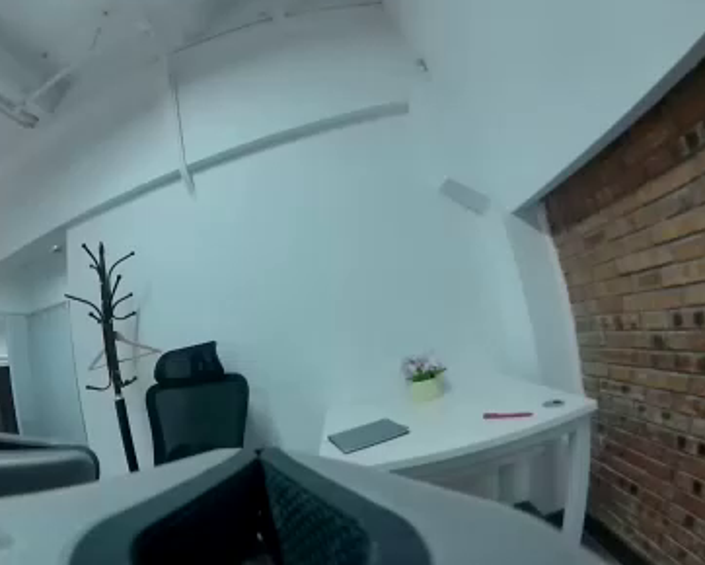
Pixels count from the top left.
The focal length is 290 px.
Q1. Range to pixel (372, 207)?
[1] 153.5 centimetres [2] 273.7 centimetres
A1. 1

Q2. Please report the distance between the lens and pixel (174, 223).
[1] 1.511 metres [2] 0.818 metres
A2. 1

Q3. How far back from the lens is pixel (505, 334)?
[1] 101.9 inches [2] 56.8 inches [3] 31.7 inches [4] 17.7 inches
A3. 2

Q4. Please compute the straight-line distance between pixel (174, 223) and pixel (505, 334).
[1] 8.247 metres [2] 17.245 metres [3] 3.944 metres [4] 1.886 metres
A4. 4

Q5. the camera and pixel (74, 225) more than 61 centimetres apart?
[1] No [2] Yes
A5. 2

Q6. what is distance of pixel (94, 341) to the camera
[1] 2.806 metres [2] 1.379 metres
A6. 2

